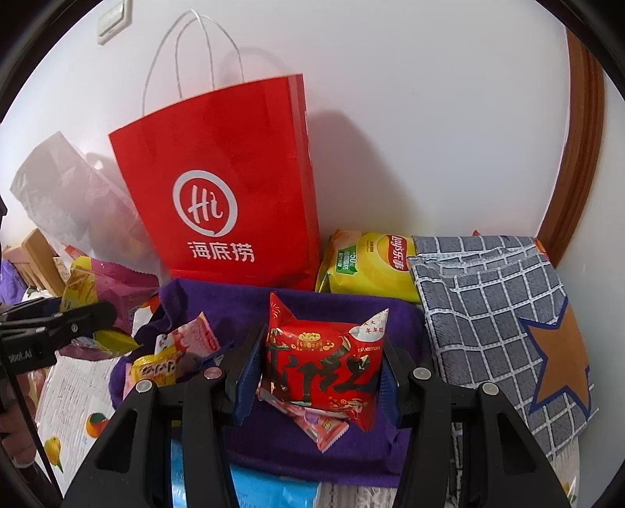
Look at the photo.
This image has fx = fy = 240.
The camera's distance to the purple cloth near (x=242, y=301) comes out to 30.6 cm.
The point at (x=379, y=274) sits 30.1 cm from the camera.
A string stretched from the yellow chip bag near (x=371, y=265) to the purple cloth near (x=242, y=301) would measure 17.6 cm.
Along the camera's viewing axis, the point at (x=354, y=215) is 36.5 cm out.
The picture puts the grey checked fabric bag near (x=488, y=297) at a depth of 26.0 cm.
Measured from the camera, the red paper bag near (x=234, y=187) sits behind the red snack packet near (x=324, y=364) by 13.0 cm.
